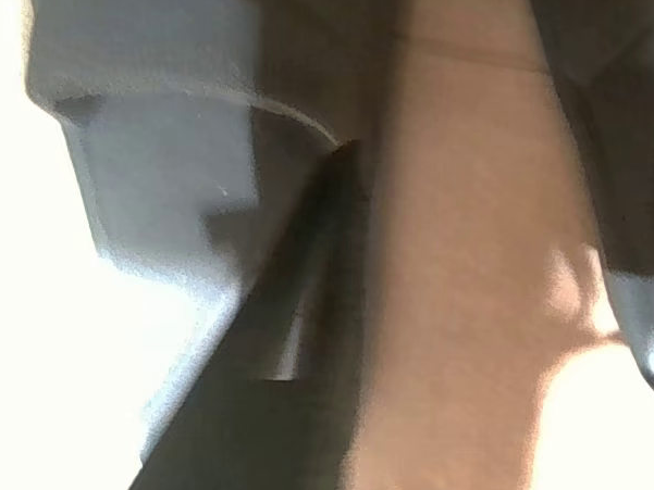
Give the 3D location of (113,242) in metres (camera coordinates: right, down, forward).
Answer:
(-0.052, -0.001, 0.189)

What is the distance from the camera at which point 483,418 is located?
0.750ft

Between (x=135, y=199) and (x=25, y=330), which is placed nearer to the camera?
(x=135, y=199)

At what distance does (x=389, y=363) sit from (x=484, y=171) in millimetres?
69

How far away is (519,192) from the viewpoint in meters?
0.20

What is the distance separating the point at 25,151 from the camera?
0.687 ft

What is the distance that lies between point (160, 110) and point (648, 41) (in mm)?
118

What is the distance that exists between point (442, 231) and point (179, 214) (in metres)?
0.07

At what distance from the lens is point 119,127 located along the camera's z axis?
0.587 ft

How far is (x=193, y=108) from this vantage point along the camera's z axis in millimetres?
172

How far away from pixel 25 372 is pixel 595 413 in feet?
0.58

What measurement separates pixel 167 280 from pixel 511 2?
0.382 feet

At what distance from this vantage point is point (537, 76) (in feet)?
0.62

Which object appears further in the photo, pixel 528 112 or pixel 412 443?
pixel 412 443

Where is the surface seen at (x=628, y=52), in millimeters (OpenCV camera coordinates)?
(73, -47, 159)

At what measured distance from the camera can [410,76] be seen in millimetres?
192

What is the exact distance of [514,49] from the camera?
187 millimetres

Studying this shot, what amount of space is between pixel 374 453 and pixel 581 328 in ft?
0.26

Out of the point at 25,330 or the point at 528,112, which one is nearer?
the point at 528,112

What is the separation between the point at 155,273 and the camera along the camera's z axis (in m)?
0.19

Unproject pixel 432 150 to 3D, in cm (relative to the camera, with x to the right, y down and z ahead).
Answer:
(3.0, -2.7, 20.0)
